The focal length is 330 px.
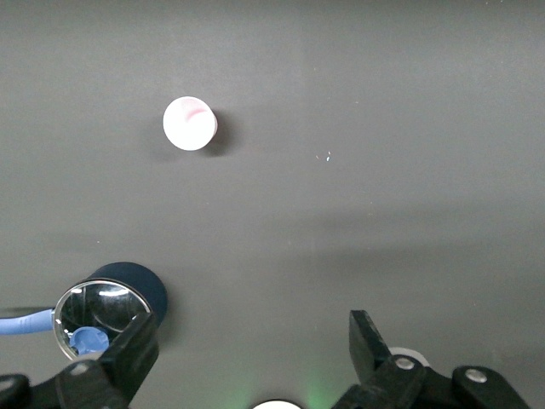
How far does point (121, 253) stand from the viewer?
61.9 cm

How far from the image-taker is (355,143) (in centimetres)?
56.7

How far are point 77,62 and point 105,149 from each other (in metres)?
0.144

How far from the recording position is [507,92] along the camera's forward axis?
1.785 feet

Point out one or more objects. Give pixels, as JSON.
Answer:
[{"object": "glass lid", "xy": [109, 306]}]

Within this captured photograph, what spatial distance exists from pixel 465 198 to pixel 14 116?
801 millimetres

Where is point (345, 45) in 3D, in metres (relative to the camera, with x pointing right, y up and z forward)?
(0.113, 0.262, 0.529)

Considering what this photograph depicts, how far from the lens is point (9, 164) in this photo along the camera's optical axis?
1.902 ft

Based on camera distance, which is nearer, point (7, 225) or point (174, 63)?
point (174, 63)

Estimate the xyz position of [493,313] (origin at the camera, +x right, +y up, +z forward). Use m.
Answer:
(0.429, -0.206, 0.642)

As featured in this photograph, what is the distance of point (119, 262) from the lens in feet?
2.040

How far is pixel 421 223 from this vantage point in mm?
600

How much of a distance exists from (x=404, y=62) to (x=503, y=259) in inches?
16.03

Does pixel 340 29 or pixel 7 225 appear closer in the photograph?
pixel 340 29

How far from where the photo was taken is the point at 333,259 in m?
0.618

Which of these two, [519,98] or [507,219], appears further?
[507,219]

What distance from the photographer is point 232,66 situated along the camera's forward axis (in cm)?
53.9

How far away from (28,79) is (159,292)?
42.6cm
